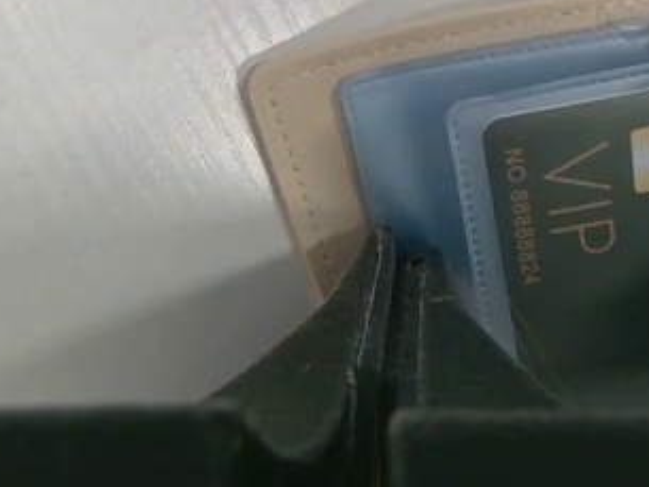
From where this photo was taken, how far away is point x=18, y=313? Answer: 0.132 m
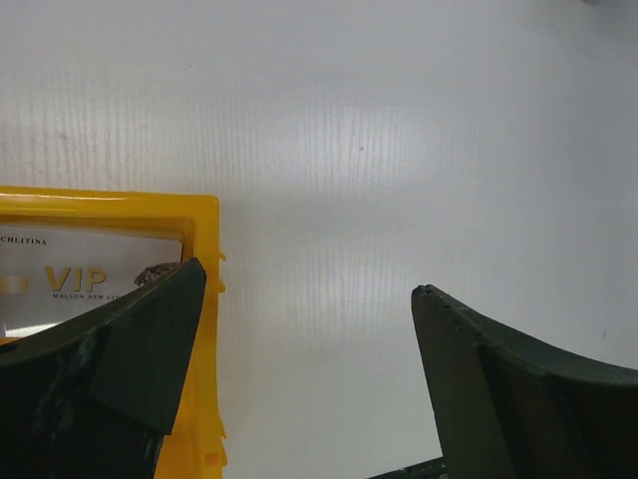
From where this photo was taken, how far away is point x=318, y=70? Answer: 0.255 m
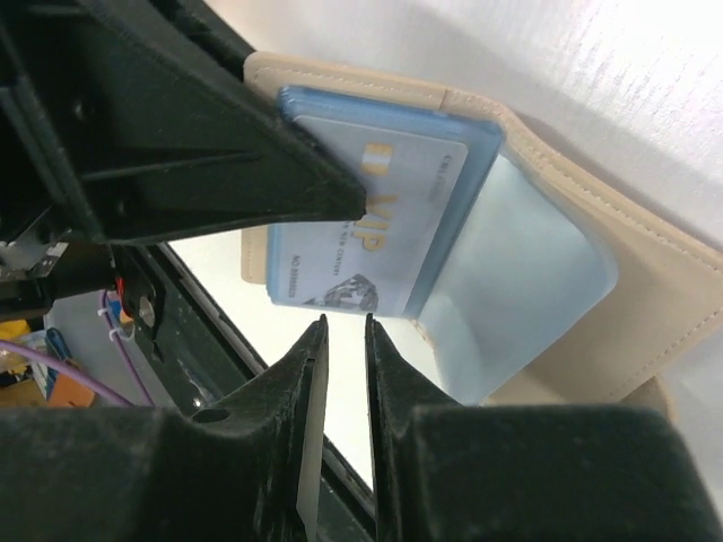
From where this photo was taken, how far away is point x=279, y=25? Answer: 0.222 m
